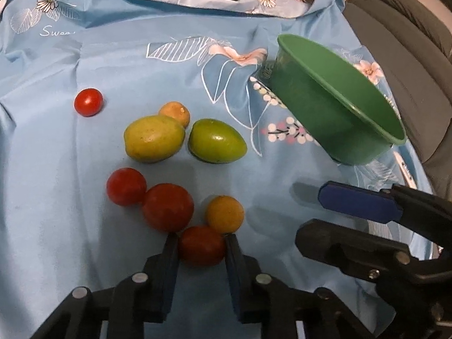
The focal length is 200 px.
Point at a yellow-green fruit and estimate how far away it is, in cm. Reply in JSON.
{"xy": [154, 138], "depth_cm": 13.0}
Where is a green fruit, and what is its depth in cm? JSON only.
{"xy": [216, 141], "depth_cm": 14.0}
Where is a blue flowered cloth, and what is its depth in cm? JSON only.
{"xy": [39, 204], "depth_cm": 11.5}
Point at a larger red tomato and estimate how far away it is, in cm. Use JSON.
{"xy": [167, 207], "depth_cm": 11.3}
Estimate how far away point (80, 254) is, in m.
0.108
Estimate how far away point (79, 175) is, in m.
0.134
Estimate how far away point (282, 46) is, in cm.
15.5
